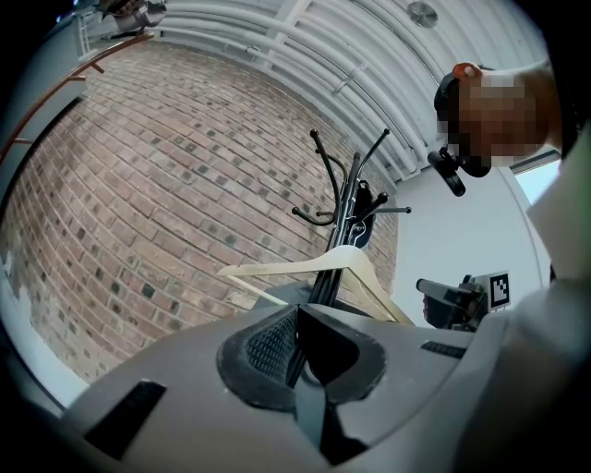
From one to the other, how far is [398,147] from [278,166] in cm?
110.8

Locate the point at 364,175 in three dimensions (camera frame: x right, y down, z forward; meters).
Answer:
(0.555, -0.493, 1.025)

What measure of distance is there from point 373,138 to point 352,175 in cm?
99.1

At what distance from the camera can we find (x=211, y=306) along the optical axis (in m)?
0.40

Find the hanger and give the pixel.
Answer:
[355, 269]

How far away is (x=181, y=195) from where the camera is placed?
0.41m

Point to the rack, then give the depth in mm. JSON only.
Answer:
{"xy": [347, 200], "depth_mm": 377}

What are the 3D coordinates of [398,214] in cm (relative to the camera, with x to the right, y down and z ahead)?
(103.9, -21.7, 123.0)

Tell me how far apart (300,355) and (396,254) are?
1.21 meters

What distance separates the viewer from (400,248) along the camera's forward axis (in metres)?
1.06

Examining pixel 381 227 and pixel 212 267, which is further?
pixel 381 227

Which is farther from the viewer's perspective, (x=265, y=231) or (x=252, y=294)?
(x=265, y=231)

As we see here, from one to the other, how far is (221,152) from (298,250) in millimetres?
543

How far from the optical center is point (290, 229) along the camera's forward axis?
59.8 cm

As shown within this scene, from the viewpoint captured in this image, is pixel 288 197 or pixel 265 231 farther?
pixel 288 197

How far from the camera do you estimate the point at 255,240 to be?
0.52 m

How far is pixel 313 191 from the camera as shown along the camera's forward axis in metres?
0.71

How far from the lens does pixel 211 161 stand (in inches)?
18.77

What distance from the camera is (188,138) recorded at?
17.22 inches
